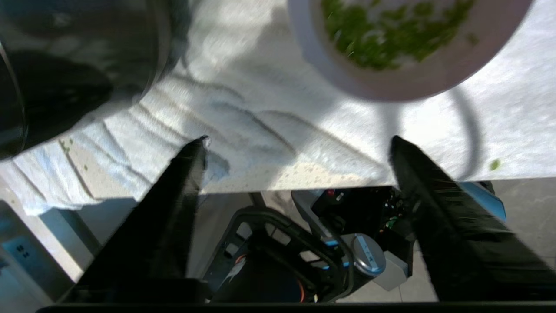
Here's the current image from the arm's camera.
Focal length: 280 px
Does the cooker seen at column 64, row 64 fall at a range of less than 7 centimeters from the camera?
nope

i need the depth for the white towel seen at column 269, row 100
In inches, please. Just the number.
9.8

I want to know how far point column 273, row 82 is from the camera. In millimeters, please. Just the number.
240

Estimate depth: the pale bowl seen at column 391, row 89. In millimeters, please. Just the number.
179

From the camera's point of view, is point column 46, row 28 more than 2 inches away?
yep

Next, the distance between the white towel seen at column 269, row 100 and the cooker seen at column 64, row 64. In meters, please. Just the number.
0.147

